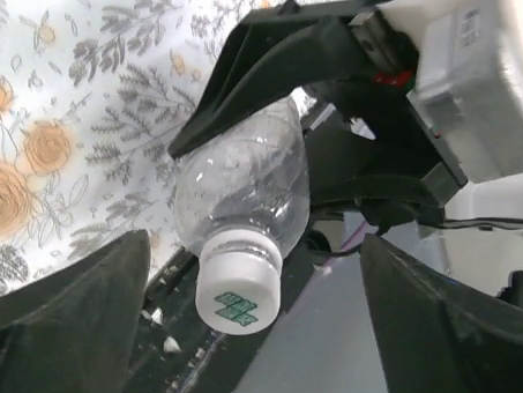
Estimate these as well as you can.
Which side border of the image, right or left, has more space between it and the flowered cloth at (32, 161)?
right
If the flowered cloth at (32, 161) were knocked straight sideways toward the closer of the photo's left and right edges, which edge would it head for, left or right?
left
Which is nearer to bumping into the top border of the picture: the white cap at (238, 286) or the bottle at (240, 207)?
the bottle
